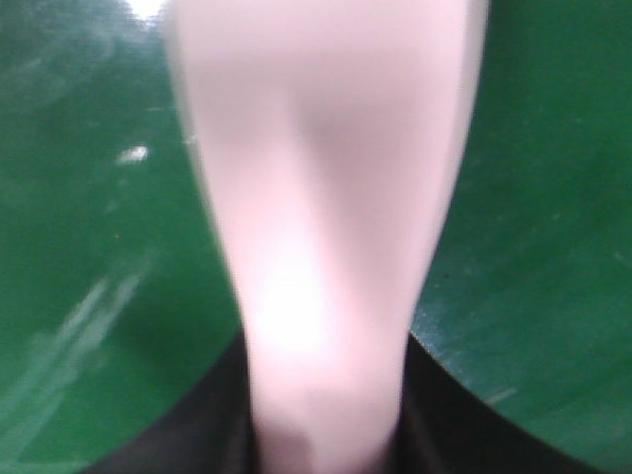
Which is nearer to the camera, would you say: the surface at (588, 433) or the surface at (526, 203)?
The surface at (526, 203)
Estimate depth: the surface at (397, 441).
101 millimetres
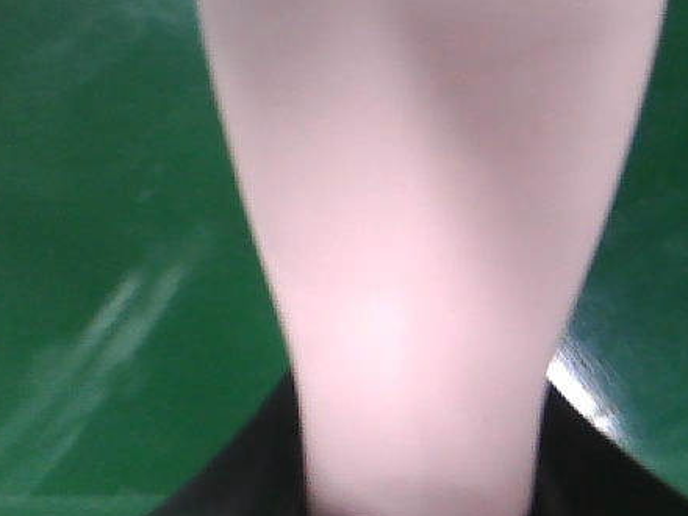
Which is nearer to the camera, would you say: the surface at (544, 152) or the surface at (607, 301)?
The surface at (544, 152)
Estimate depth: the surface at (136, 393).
214 millimetres
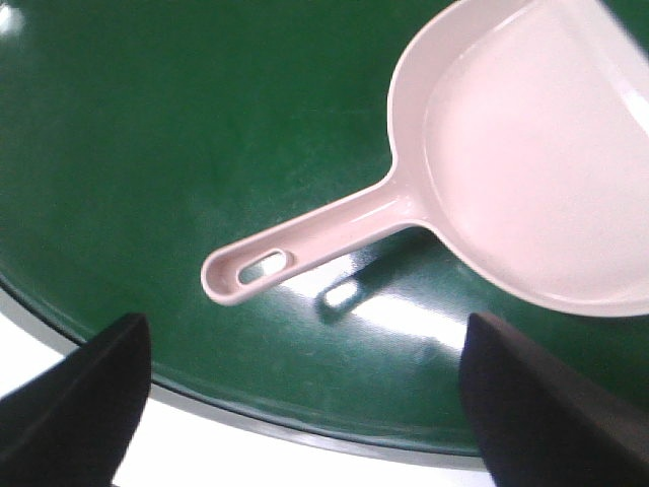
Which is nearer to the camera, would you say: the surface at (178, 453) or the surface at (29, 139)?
The surface at (178, 453)
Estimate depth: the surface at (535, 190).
312 millimetres
